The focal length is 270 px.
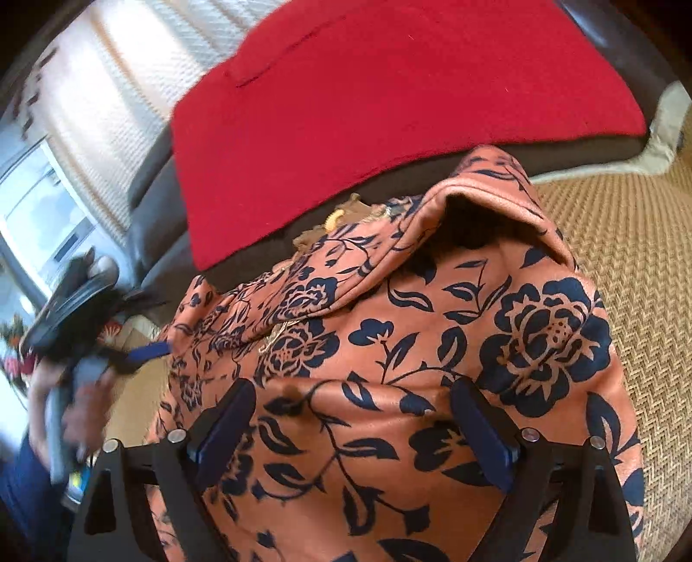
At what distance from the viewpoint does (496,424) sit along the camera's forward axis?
0.074 metres

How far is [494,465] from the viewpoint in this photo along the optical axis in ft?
0.212

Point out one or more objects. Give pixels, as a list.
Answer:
- dark brown sofa (160, 208)
- red cloth (389, 113)
- floral garment (389, 346)
